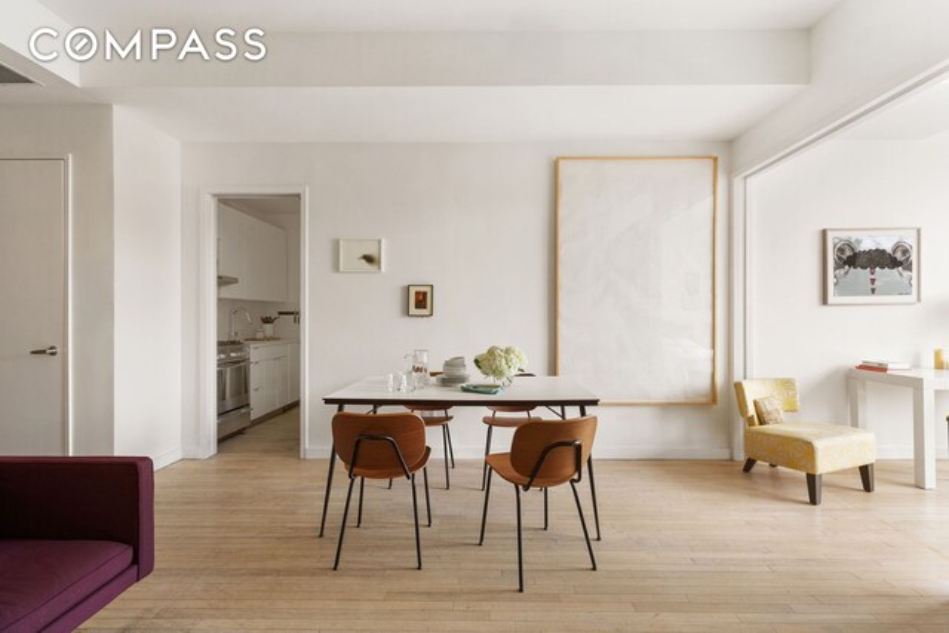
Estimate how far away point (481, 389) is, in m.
2.951
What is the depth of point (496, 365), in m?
3.055
